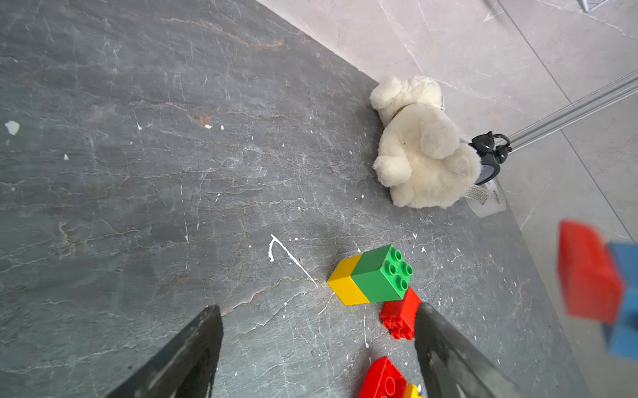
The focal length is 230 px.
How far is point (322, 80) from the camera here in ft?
1.309

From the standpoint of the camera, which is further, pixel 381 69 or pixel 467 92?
pixel 467 92

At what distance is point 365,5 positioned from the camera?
0.425m

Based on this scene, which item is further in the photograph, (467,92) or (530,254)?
(530,254)

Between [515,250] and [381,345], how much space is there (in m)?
0.543

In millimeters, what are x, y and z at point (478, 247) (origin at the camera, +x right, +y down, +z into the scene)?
(331, 94, 489)

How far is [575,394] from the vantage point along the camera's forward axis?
0.475 meters

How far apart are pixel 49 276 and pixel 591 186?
1021mm

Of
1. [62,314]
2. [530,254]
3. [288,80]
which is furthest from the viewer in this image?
[530,254]

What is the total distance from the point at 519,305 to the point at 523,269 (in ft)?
0.429

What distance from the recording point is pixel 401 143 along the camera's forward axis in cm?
35.9

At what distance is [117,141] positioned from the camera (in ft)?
0.635

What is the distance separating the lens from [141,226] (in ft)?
0.598

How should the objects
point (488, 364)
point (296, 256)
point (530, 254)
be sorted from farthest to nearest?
point (530, 254), point (296, 256), point (488, 364)

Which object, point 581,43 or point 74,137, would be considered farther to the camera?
point 581,43

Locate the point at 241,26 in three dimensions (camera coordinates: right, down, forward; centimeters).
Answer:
(-11.4, -23.8, 33.4)

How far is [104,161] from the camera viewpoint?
0.184m

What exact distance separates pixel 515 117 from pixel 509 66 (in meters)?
0.207

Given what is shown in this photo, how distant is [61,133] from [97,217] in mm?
69

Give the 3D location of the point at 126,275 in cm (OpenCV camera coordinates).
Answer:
(-13.6, 5.1, 16.7)

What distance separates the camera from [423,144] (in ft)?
1.031

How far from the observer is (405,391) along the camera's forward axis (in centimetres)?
22.9

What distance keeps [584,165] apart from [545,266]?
28.4cm
